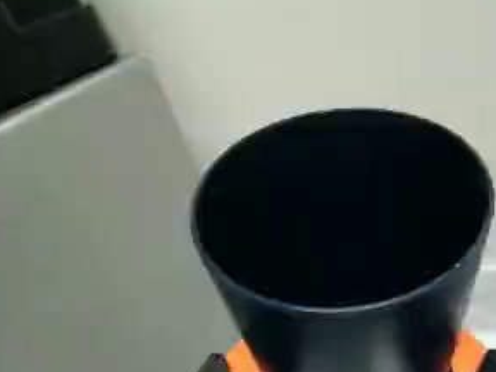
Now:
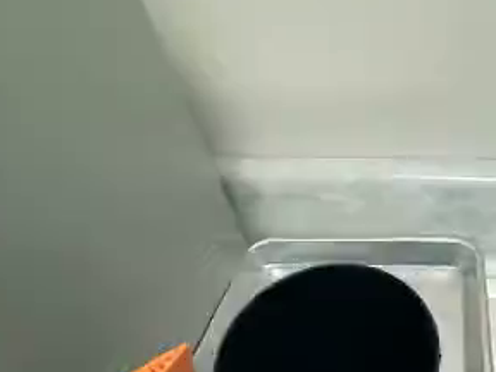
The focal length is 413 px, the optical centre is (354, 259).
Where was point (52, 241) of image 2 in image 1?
[118, 342]
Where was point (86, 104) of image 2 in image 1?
[146, 231]
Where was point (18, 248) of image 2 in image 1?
[95, 352]
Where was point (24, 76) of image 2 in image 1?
[106, 222]
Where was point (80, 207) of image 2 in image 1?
[137, 311]
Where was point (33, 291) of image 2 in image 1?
out of view
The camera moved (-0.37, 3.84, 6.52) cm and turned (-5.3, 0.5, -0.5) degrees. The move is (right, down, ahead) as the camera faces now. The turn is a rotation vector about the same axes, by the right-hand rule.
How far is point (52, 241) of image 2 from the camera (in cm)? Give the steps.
Same point in image 1: (118, 342)
Lens distortion: small
Without the rotation = (118, 342) rotated by (5.3, -0.5, 0.5) degrees = (116, 301)
Parallax in x = 116 - 52 = 64 px
Pixels from centre = 116 - 354 = -238 px
Depth = (focal length × move right - pixels from centre × move ahead) / parallax = (413 × (-0.37) - (-238) × 6.52) / 64 = (-152.81 - (-1551.76)) / 64 = 1398.95 / 64 = 21.9 cm
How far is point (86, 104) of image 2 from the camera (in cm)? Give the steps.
Same point in image 1: (146, 231)
Lens distortion: small
Without the rotation = (146, 231) rotated by (5.3, -0.5, 0.5) degrees = (140, 190)
Parallax in y = 190 - 104 = 86 px
Pixels from centre = 190 - 259 = -69 px
Depth = (focal length × move down - pixels from centre × move ahead) / parallax = (413 × 3.84 - (-69) × 6.52) / 86 = (1585.92 - (-449.88)) / 86 = 2035.8 / 86 = 23.7 cm
